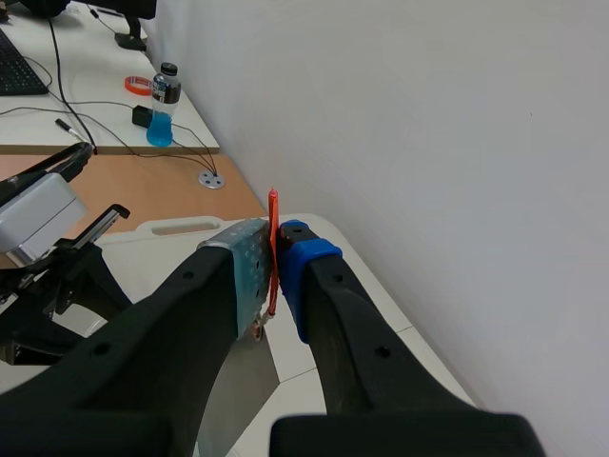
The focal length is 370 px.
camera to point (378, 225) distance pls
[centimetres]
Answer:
Approx. 73.5 cm.
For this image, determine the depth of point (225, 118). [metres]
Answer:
Approx. 1.139 m.
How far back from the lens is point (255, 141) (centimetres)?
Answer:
Approx. 102.8 cm.
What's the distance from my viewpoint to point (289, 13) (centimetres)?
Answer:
Approx. 84.1 cm.
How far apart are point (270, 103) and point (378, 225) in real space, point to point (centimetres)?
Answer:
Approx. 44.2 cm.
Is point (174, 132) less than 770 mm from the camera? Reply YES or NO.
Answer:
NO.
